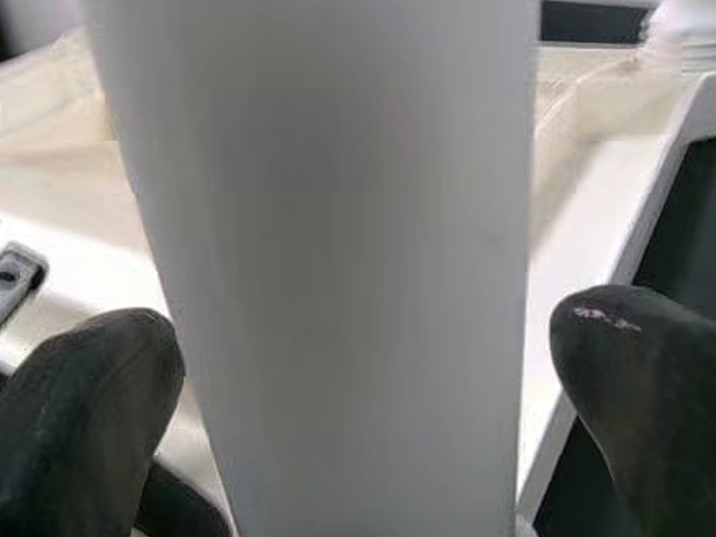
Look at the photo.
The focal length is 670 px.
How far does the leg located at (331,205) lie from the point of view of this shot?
0.06 metres
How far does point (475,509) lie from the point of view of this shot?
0.08 metres
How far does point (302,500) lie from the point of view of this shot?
0.07 metres
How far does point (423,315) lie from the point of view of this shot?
0.06 metres
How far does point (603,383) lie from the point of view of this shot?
0.09 metres
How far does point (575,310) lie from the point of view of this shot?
0.10 metres
